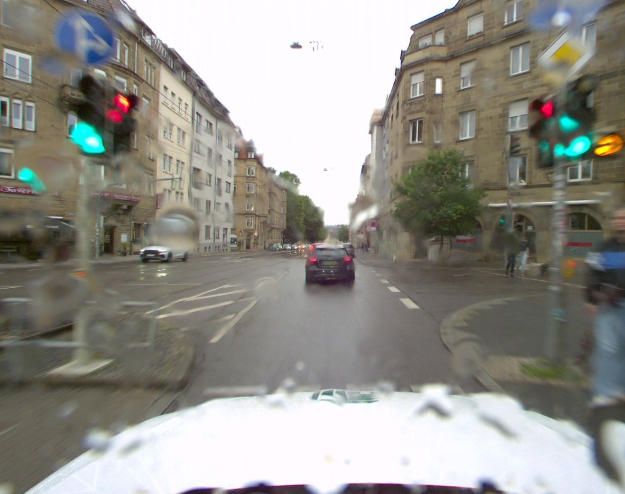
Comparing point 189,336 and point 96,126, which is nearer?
point 96,126

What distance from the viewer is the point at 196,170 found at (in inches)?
2009

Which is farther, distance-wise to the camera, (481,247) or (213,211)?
(213,211)

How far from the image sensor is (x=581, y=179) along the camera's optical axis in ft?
71.5

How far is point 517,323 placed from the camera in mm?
6367

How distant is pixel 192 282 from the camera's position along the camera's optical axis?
49.5 ft

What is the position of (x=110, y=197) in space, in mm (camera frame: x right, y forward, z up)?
(-15616, 32494, 3806)

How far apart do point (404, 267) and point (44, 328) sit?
1846 centimetres

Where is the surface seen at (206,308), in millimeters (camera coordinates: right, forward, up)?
(-2313, 9138, -1334)

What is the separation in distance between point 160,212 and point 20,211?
13168 millimetres

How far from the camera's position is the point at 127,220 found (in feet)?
117

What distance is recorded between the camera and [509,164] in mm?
24564

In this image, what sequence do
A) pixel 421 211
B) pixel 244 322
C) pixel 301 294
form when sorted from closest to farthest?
pixel 244 322
pixel 301 294
pixel 421 211

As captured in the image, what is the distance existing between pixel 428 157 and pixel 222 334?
19.9 metres

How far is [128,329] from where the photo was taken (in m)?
6.52

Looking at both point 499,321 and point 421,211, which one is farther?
point 421,211

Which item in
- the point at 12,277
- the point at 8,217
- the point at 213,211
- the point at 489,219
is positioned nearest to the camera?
the point at 12,277

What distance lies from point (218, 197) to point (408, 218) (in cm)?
4091

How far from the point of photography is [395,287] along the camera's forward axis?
12.3 m

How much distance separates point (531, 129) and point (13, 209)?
33.9 m

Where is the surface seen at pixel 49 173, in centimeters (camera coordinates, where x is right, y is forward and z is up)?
(-1894, 3057, 532)

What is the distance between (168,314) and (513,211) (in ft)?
74.8

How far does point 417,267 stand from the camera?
2283 centimetres
